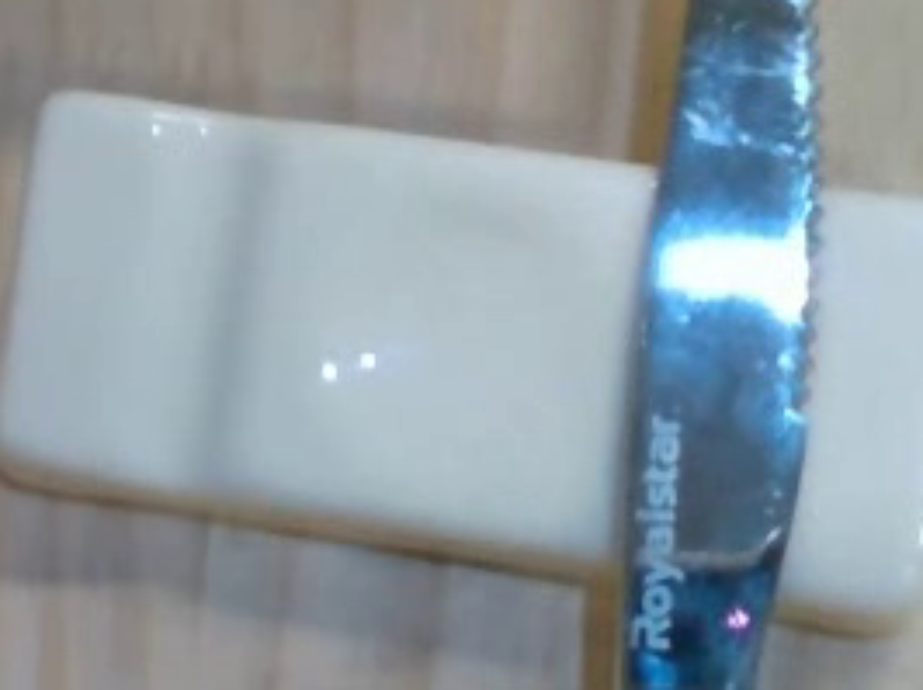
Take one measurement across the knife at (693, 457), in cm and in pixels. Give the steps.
Actual size ~ 1.7 cm
Opposite edges: (629, 453), (802, 464)
Apparent size = sqrt((802 - 629)**2 + (464 - 453)**2) = 173 px
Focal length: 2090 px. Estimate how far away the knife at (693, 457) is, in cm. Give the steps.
Depth = focal length * actual size / apparent size = 2090 * 1.7 / 173 = 20.5 cm
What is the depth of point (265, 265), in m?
0.23
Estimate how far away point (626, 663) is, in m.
0.23
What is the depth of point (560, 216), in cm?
22.5
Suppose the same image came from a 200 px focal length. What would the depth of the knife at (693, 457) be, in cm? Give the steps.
Depth = focal length * actual size / apparent size = 200 * 1.7 / 173 = 2.0 cm
